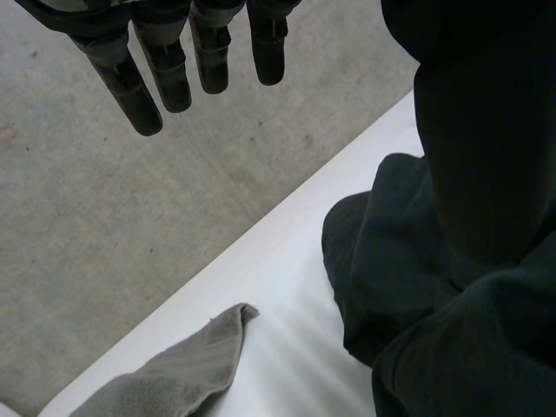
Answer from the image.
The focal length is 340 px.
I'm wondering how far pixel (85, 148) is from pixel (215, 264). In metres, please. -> 0.325 m
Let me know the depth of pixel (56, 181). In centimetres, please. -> 60.1 cm
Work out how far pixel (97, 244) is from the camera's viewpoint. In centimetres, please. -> 63.8 cm
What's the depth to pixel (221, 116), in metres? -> 0.705 m
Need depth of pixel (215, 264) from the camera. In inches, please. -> 27.5 in
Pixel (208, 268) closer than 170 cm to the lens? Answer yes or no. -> yes
